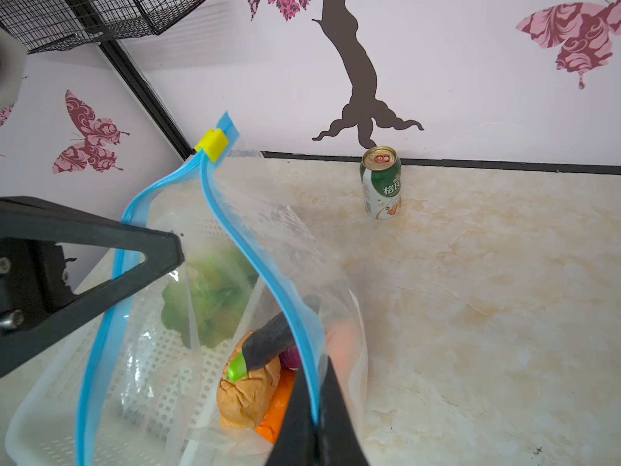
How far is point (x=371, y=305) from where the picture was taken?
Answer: It's roughly 39.8 cm from the lens.
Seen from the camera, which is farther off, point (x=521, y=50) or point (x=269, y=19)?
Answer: Point (x=269, y=19).
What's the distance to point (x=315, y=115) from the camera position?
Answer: The depth is 59.1 cm.
